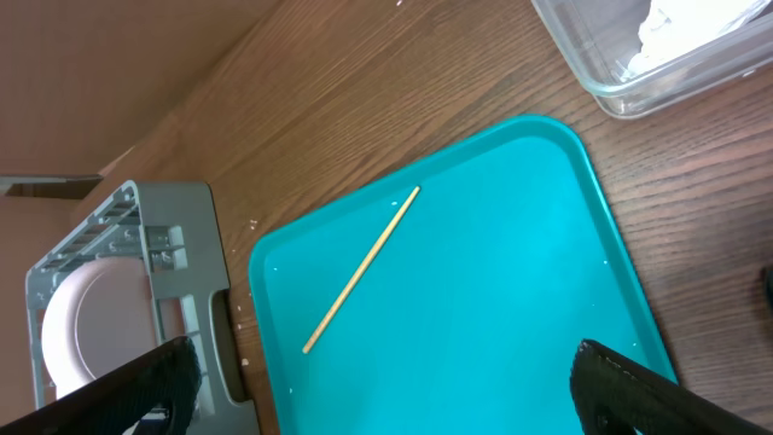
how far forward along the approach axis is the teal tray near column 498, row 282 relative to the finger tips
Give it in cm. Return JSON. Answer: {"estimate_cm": 21}
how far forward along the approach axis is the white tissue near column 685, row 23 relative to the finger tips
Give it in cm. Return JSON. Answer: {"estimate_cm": 20}
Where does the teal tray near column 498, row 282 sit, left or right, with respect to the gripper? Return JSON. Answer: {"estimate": "right"}
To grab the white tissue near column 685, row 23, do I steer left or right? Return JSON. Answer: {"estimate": "right"}
